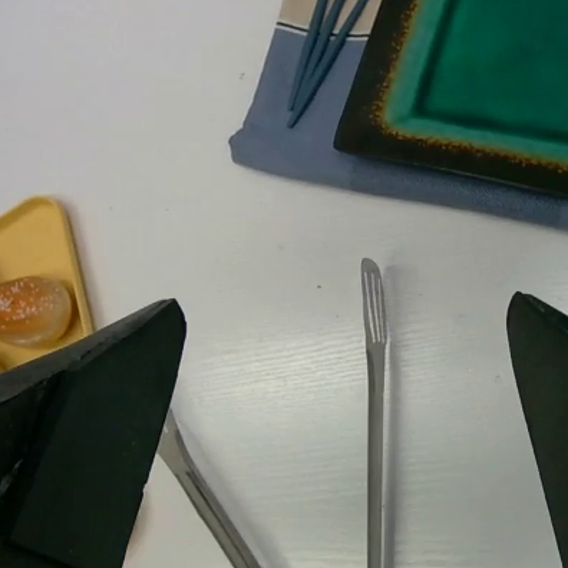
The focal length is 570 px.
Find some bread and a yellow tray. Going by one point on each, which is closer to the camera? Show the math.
Bread: at (27, 309), depth ≈ 42.5 cm
Yellow tray: at (27, 241), depth ≈ 49.7 cm
Comparison: 42.5 < 49.7
Answer: bread
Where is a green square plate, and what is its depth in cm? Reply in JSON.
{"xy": [528, 48], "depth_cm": 38.3}
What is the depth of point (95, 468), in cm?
10.2
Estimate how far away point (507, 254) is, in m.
0.363
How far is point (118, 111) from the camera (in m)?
0.504
